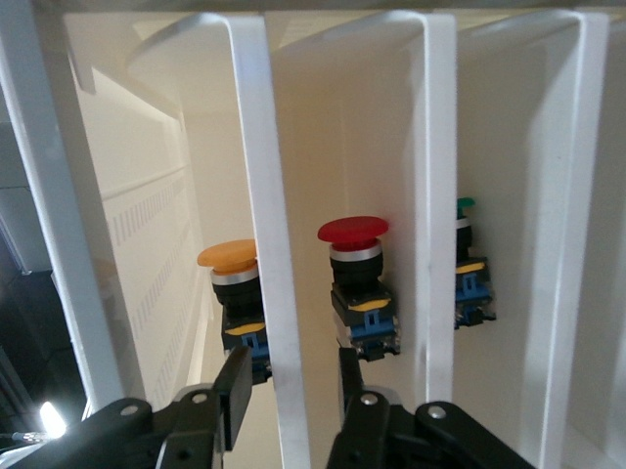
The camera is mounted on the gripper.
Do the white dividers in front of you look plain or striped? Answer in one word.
Plain

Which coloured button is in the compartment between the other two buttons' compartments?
The red button is in the middle compartment, between the other two.

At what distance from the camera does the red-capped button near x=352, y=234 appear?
Looks like 20.1 centimetres.

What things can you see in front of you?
Three push buttons, white dividers, black gripper fingers, a bright light

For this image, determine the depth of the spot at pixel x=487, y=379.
About 23.9 centimetres from the camera.

